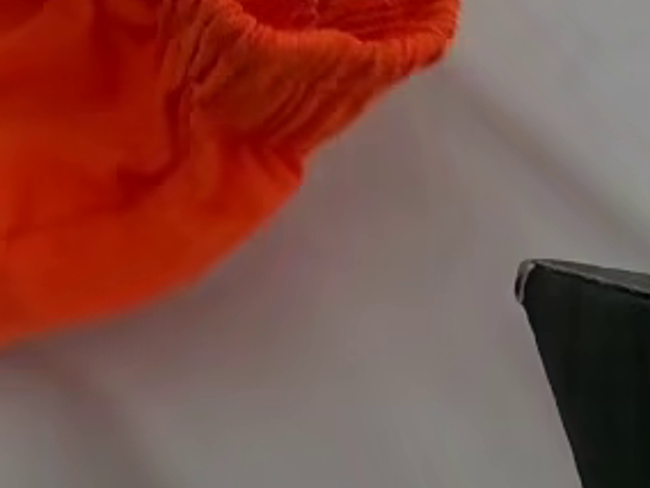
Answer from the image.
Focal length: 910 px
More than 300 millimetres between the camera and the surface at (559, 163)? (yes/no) No
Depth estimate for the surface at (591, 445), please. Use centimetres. Around 9.3 centimetres
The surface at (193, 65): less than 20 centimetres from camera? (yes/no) Yes
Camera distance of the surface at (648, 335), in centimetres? Around 8.2 centimetres
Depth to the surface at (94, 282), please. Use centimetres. Around 12.9 centimetres
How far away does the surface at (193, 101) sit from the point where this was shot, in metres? Around 0.119 metres
